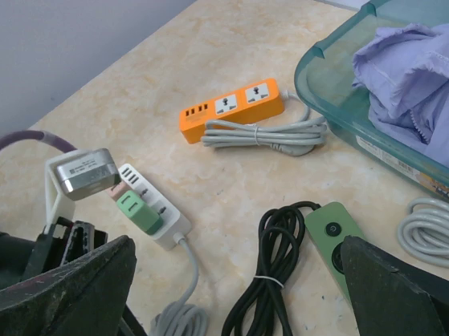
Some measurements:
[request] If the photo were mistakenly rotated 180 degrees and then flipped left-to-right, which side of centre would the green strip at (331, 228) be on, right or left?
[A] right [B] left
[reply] [A]
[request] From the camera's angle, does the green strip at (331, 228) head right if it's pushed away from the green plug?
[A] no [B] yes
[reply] [B]
